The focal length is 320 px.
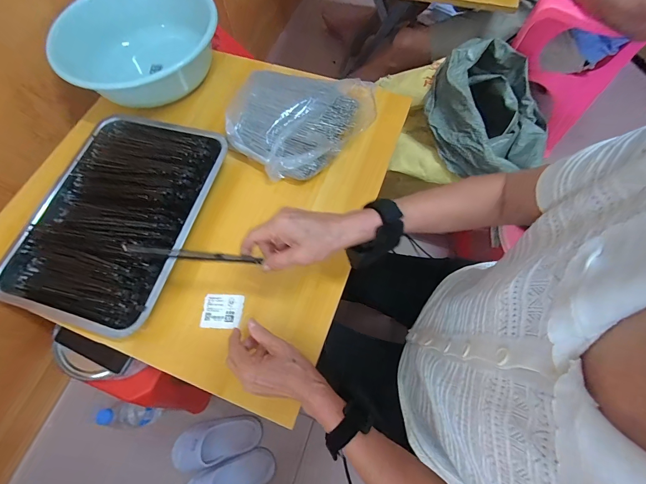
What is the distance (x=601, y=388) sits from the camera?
0.19m

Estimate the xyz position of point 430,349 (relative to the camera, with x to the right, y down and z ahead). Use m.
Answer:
(0.140, 0.140, 0.411)

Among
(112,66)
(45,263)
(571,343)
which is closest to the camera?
(571,343)

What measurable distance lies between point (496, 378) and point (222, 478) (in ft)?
2.59

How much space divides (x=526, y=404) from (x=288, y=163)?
17.04 inches

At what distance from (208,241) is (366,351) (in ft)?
1.14

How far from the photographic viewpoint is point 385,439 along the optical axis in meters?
0.35

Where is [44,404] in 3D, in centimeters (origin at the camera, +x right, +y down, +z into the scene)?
(-75.6, 44.0, 85.8)

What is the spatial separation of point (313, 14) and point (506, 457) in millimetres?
1546

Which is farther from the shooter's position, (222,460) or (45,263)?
(222,460)

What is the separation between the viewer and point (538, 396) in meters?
0.22

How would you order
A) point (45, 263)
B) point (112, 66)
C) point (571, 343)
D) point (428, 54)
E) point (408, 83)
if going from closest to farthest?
1. point (571, 343)
2. point (45, 263)
3. point (112, 66)
4. point (408, 83)
5. point (428, 54)

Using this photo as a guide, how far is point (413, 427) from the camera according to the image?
17.45 inches

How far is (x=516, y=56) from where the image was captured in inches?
29.78

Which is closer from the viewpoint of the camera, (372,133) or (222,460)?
(372,133)

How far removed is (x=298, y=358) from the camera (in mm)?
387

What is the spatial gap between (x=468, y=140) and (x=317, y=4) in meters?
1.01

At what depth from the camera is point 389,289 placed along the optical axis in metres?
0.58

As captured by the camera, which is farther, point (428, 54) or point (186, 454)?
point (428, 54)

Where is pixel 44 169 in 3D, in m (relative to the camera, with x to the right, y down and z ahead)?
(-0.522, -0.135, 0.592)

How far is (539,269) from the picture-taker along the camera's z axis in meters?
0.26

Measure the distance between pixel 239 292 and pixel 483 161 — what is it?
0.56 meters

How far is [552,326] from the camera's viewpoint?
0.673ft
